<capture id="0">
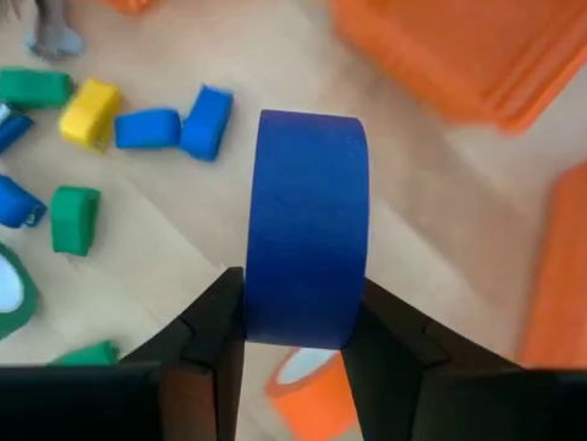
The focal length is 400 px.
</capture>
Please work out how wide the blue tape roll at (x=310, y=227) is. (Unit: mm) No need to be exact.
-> 24 millimeters
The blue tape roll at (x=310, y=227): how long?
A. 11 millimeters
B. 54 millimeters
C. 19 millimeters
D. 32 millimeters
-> B
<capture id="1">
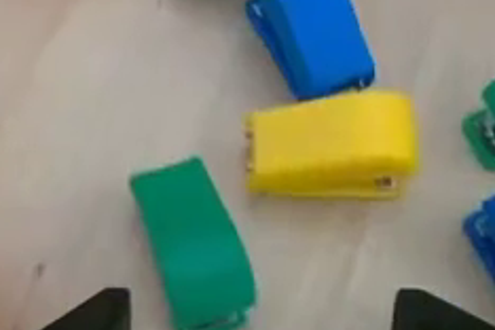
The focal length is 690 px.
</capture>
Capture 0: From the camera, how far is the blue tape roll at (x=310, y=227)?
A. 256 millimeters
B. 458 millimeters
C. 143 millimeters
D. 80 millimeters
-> D
